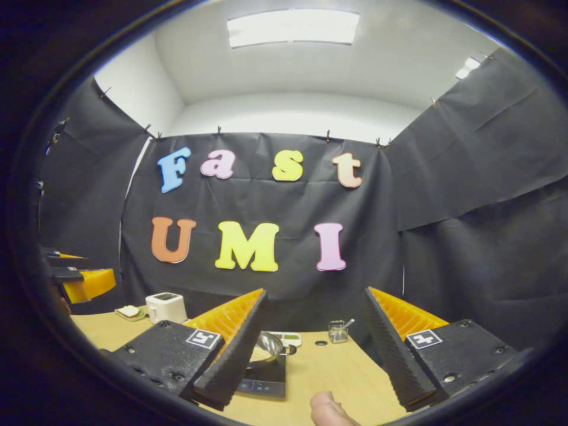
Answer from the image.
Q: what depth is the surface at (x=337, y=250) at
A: 1.023 m
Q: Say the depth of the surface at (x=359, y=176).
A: 1.206 m
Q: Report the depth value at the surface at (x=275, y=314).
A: 0.922 m
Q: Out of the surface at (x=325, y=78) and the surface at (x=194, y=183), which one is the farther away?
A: the surface at (x=325, y=78)
